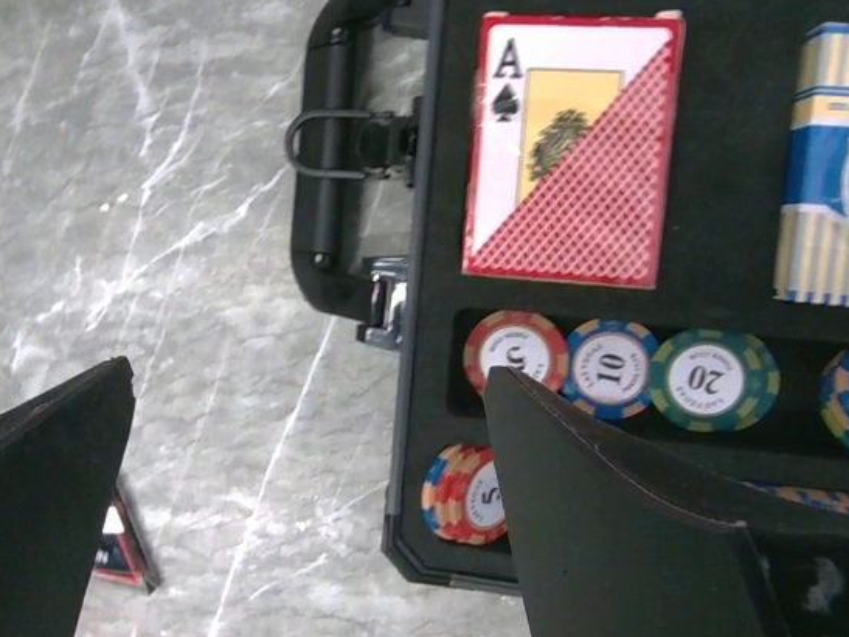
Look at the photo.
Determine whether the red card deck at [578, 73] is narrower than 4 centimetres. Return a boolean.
False
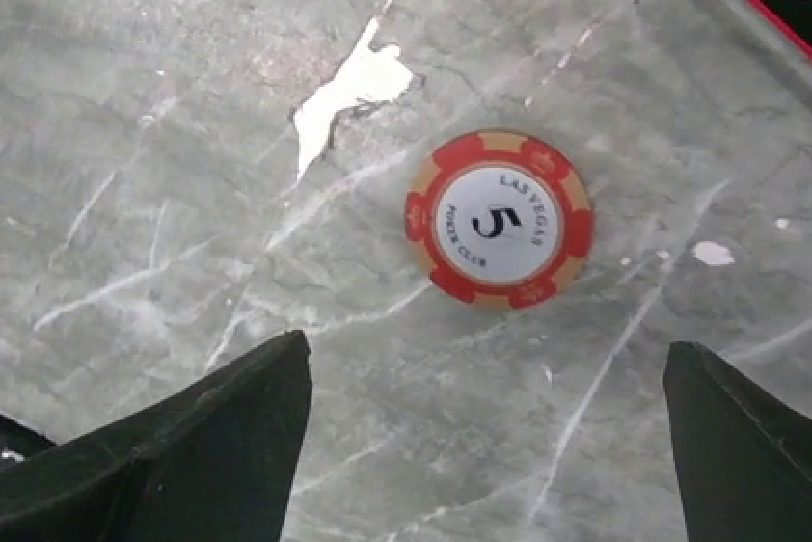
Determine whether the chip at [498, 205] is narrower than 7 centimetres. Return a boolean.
True
